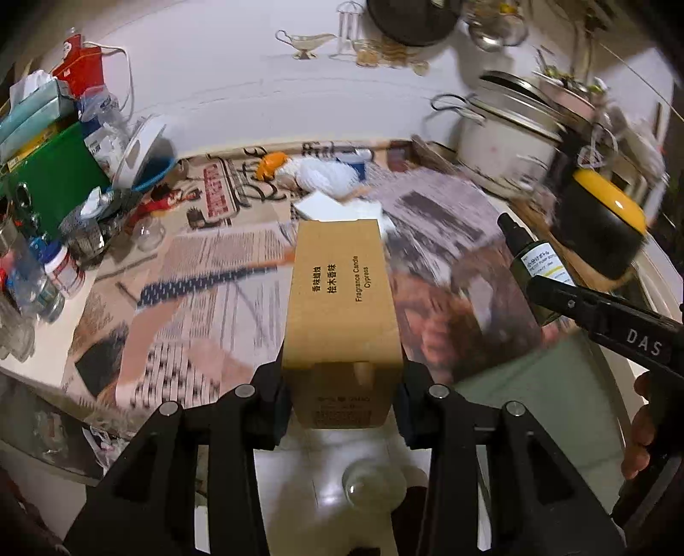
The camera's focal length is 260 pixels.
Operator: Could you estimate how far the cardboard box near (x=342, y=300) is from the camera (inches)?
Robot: 3.8
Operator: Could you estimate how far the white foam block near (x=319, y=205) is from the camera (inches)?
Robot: 15.2
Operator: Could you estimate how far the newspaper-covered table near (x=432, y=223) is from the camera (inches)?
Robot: 16.3
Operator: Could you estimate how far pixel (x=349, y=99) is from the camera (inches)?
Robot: 20.0
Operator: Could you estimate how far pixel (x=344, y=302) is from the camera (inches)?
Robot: 3.7
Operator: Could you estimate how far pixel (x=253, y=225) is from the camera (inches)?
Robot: 15.1
